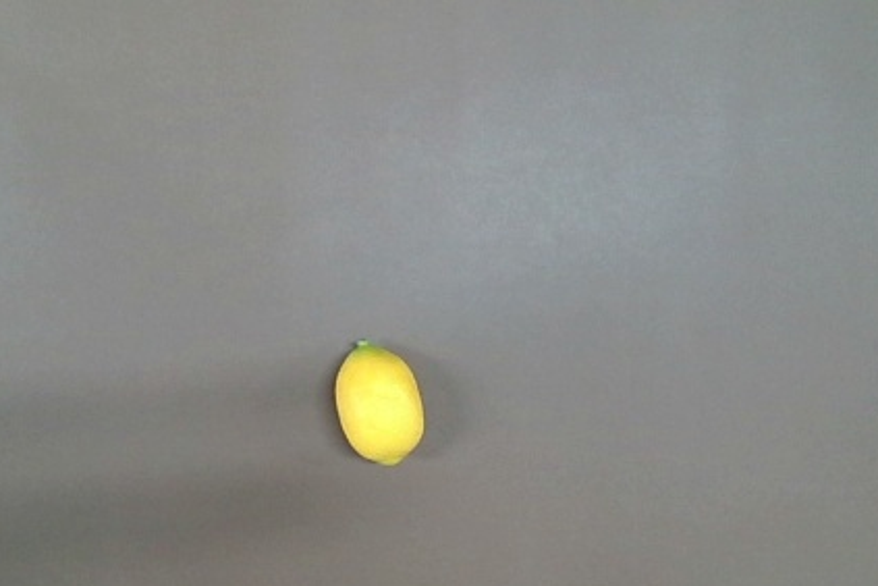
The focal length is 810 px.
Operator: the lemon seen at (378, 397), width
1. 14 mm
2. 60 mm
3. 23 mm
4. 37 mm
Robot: 2. 60 mm
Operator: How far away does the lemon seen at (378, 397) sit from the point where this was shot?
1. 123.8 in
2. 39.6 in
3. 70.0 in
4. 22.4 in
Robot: 4. 22.4 in
